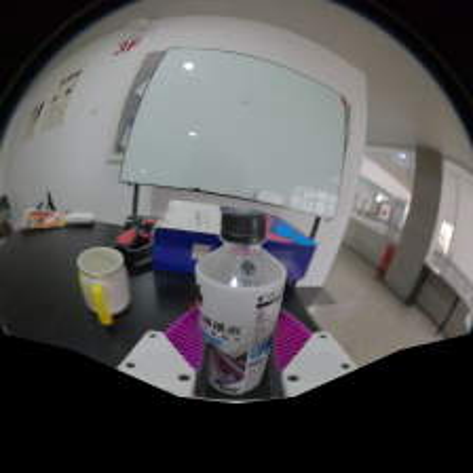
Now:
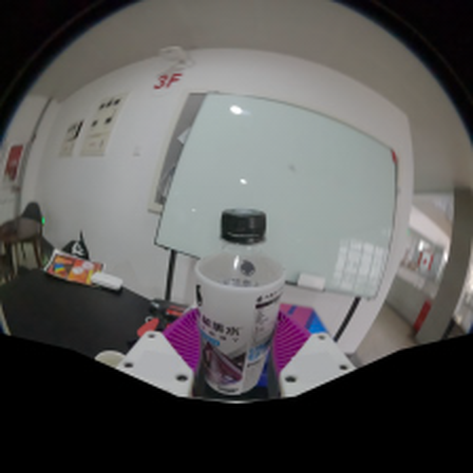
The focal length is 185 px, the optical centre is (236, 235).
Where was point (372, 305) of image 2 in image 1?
[332, 236]
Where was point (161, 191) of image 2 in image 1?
[119, 140]
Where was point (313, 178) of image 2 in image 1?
[265, 110]
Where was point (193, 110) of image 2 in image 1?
[151, 66]
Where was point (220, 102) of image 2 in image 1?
[179, 56]
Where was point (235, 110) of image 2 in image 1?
[194, 60]
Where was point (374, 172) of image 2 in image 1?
[324, 109]
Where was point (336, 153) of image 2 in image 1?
[287, 92]
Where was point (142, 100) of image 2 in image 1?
[102, 66]
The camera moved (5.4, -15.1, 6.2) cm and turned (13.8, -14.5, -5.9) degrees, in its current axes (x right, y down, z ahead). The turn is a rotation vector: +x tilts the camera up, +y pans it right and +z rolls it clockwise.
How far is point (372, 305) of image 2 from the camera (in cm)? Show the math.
In image 1: (332, 236)
Lens distortion: too large to triangulate
Estimated depth ≈ 121.4 cm
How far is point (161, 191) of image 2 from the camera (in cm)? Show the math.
In image 1: (119, 140)
Lens distortion: too large to triangulate
Estimated depth ≈ 125.6 cm
